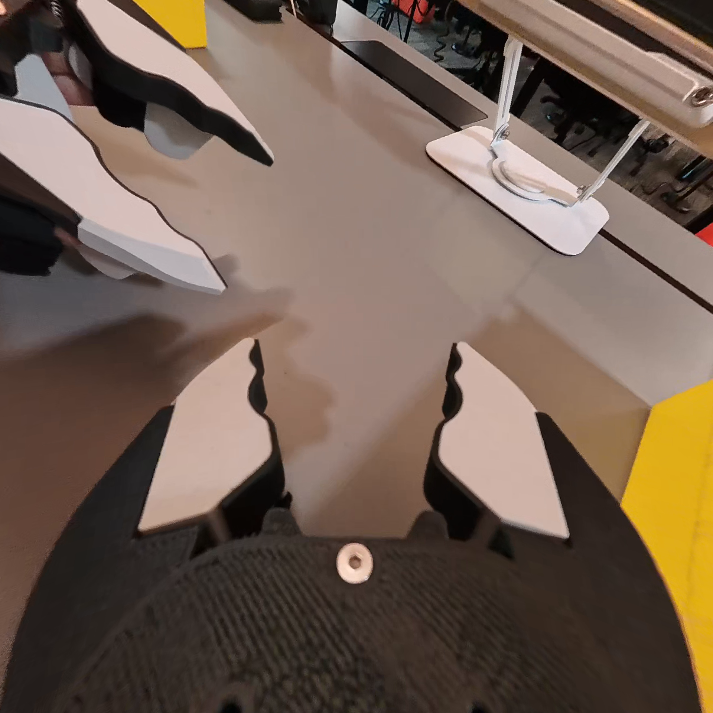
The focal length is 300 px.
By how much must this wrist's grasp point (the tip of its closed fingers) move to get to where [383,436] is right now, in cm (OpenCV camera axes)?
(1.7, 5.6, 3.8)

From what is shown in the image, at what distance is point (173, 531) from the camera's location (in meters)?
0.06

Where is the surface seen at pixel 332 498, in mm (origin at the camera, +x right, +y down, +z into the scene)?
(-13, 77, 161)

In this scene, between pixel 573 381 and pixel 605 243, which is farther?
pixel 605 243

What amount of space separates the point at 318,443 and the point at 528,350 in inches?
7.48

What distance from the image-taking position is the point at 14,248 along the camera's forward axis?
0.13 metres

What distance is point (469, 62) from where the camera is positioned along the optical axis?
280.0 centimetres

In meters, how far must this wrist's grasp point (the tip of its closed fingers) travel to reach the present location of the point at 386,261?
0.14

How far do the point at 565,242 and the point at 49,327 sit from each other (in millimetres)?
457

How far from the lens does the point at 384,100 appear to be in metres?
0.42

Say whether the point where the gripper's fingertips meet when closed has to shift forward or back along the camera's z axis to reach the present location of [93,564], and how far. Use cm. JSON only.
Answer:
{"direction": "back", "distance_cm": 9.3}

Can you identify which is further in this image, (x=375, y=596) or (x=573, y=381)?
(x=573, y=381)

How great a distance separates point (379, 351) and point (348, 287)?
2.37 inches

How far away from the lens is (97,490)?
64mm

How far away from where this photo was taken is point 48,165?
4.13 inches

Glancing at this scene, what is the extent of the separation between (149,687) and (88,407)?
0.535 feet

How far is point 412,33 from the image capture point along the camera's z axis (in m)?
3.01

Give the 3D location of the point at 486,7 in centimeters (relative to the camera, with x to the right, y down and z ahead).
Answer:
(11.5, -30.8, 26.4)

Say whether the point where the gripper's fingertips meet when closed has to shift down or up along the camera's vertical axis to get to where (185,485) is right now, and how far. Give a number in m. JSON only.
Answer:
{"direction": "down", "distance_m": 0.036}

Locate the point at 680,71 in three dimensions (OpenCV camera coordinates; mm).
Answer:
(218, -192, 201)

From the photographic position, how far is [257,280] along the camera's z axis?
0.719 feet

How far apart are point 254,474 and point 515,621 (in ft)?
0.18

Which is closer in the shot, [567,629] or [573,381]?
[567,629]

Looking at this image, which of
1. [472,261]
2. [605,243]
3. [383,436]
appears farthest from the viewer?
[605,243]

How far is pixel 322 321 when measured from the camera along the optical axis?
0.21 m

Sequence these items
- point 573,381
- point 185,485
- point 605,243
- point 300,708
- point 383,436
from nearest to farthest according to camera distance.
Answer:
point 300,708
point 185,485
point 383,436
point 573,381
point 605,243

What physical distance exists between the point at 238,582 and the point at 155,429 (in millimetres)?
50
